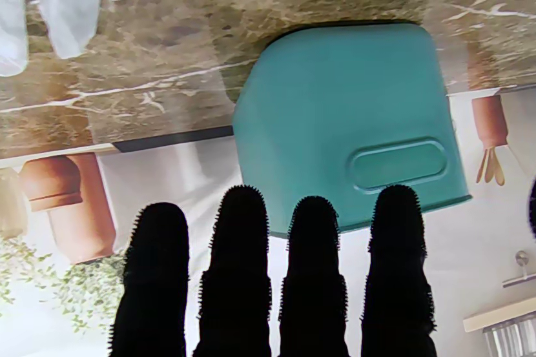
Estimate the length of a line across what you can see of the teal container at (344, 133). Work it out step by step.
True size ≈ 14.4 cm
Opposite edges: (319, 28), (365, 225)
Size in the image = √((365 − 319)² + (225 − 28)²) = 202 px
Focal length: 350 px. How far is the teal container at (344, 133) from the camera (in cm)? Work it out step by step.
Distance = focal length × true size / size in the image = 350 × 14.4 / 202 = 25.0 cm
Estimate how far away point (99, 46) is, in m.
0.221
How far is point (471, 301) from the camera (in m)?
0.692
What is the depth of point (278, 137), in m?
0.264
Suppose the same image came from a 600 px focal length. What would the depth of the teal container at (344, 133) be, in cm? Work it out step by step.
Distance = focal length × true size / size in the image = 600 × 14.4 / 202 = 42.8 cm
